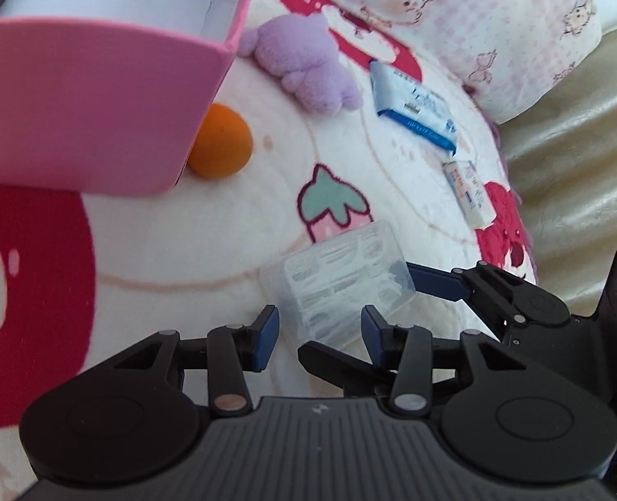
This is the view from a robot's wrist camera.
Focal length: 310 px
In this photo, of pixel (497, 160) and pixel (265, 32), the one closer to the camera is pixel (265, 32).
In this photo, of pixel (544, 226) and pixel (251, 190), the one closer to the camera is pixel (251, 190).
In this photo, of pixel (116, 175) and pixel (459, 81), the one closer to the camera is pixel (116, 175).
